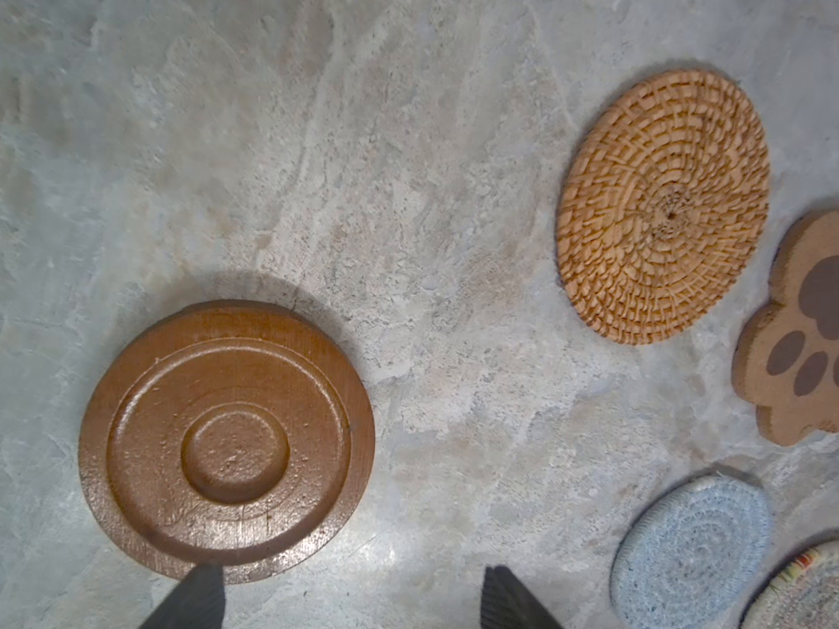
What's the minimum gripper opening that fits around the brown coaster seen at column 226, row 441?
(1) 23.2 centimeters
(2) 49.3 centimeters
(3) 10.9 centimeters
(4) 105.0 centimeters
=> 3
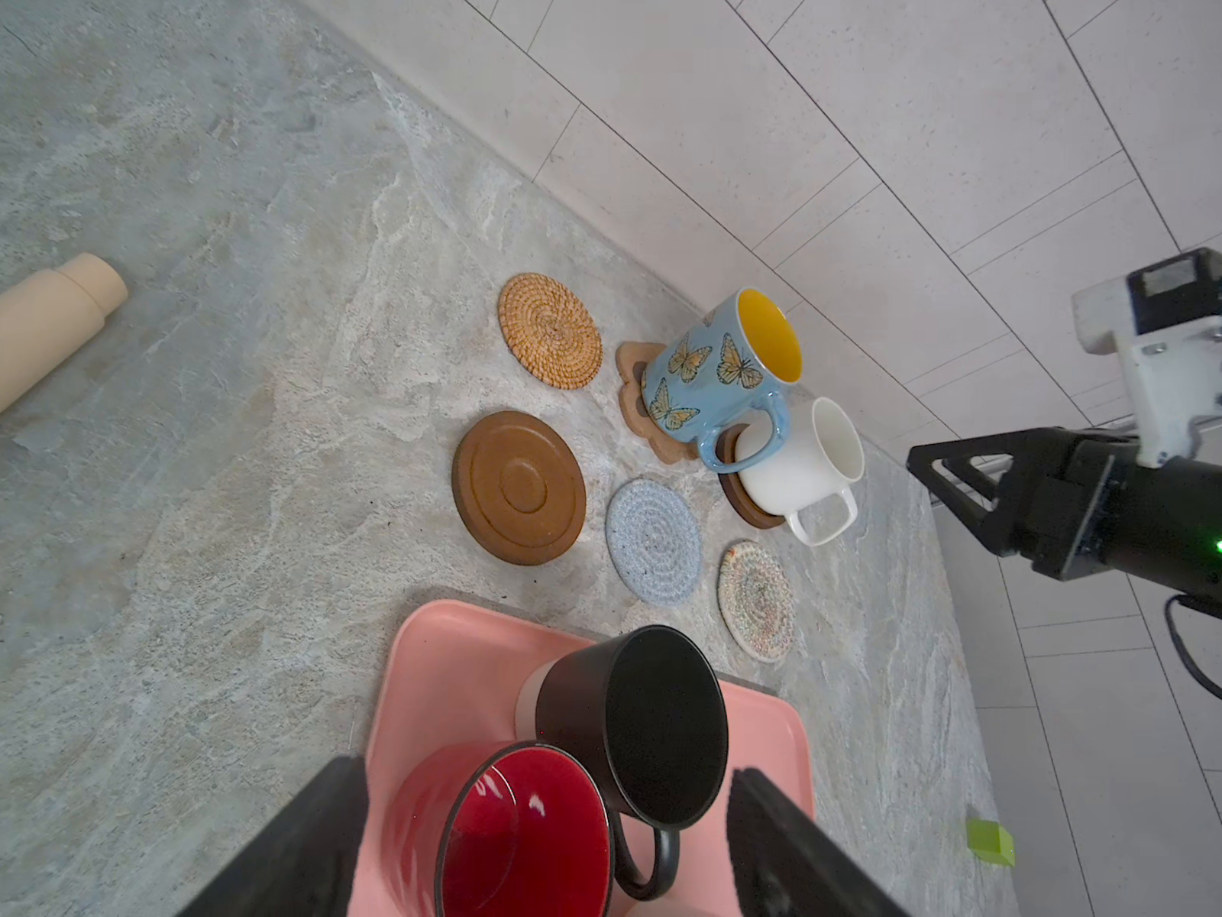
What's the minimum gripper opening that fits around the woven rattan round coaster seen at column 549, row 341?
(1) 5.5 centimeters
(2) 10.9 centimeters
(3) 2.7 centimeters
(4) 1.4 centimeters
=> 2
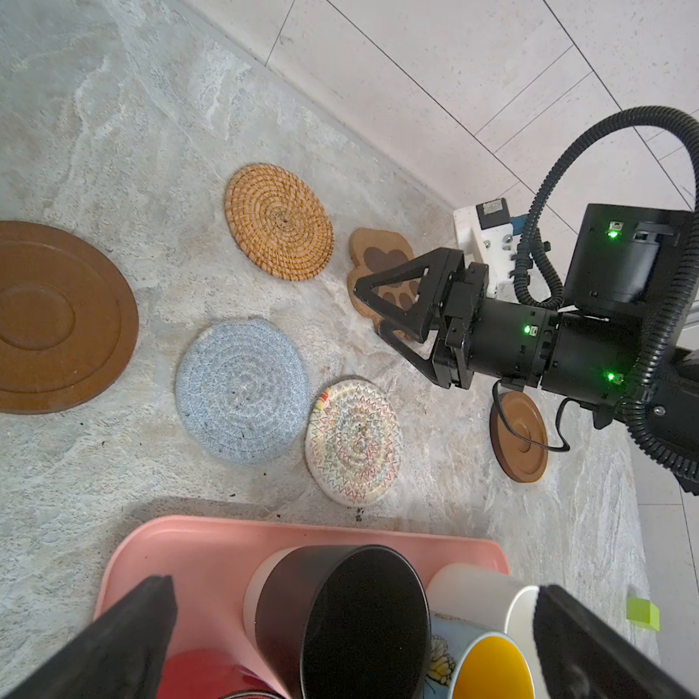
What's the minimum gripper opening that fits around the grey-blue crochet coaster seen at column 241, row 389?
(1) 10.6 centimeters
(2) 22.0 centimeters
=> 1
